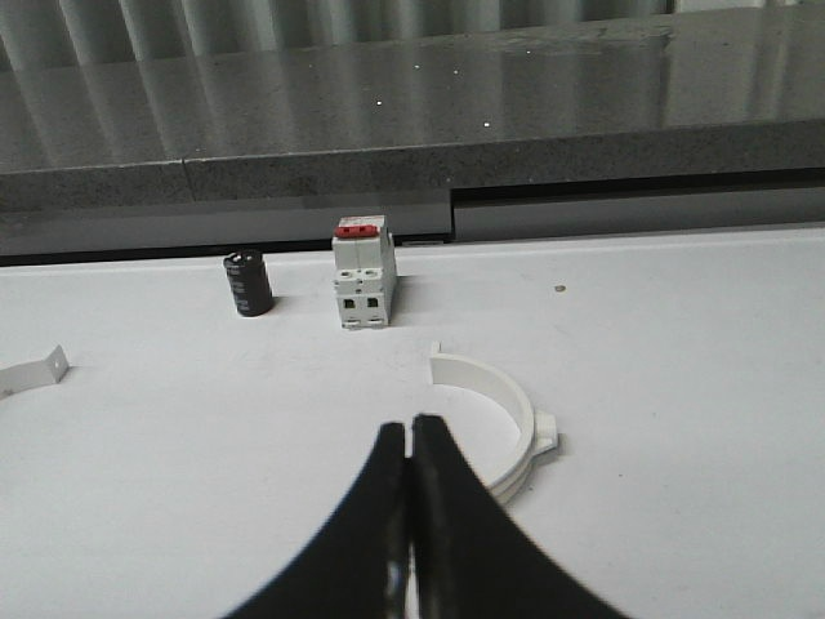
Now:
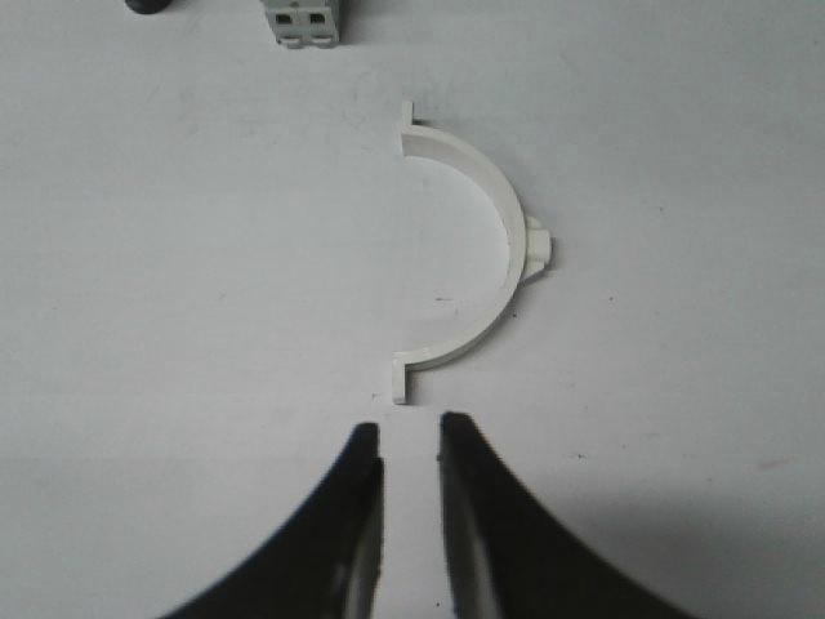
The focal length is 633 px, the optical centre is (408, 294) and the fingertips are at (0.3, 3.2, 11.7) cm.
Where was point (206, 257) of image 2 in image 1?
[262, 449]
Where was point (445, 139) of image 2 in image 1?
[465, 360]
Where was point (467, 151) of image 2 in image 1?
[483, 366]
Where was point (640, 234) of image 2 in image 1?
[637, 430]
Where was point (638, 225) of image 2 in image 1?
[635, 424]
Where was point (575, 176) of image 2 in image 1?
[576, 394]
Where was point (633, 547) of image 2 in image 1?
out of view
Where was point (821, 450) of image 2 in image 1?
out of view
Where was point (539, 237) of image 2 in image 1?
[545, 419]
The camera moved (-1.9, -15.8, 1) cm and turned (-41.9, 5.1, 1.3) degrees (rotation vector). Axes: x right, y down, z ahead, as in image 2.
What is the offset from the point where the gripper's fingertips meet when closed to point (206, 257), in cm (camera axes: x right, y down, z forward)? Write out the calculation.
In image 1: (262, 449)
Lens distortion: small
Corrected for the turn = (262, 449) rotated by (41.9, -5.1, -1.3) degrees = (179, -43)
Parallax in y = -43 - 257 = -300 px
Pixels from centre = -43 - 294 = -337 px
Depth = (focal length * move down - pixels from centre * move ahead) / parallax = (633 * (-15.8) - (-337) * 1) / (-300) = (-10001.4 - (-337)) / (-300) = -9664.4 / (-300) = 32.2 cm
Right of the camera = (x - centre x) * depth / focal length = (206 - 408) * 32.2 / 633 = -10.3 cm
Down from the camera = (y - centre y) * depth / focal length = (257 - 294) * 32.2 / 633 = -1.9 cm
Offset = (right, down, depth) - fingertips = (-10.3, -1.9, 32.2) - (0.3, 3.2, 11.7) = (-10.6, -5.1, 20.5) cm
Would the fingertips close on that exact spot? no
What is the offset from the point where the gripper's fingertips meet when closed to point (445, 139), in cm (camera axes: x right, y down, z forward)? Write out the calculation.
In image 1: (465, 360)
Lens distortion: small
Corrected for the turn = (465, 360) rotated by (41.9, -5.1, -1.3) degrees = (408, -165)
Parallax in y = -165 - 139 = -304 px
Pixels from centre = -165 - 294 = -459 px
Depth = (focal length * move down - pixels from centre * move ahead) / parallax = (633 * (-15.8) - (-459) * 1) / (-304) = (-10001.4 - (-459)) / (-304) = -9542.4 / (-304) = 31.4 cm
Right of the camera = (x - centre x) * depth / focal length = (445 - 408) * 31.4 / 633 = 1.8 cm
Down from the camera = (y - centre y) * depth / focal length = (139 - 294) * 31.4 / 633 = -7.7 cm
Offset = (right, down, depth) - fingertips = (1.8, -7.7, 31.4) - (0.3, 3.2, 11.7) = (1.5, -10.9, 19.7) cm
Would the fingertips close on that exact spot? no
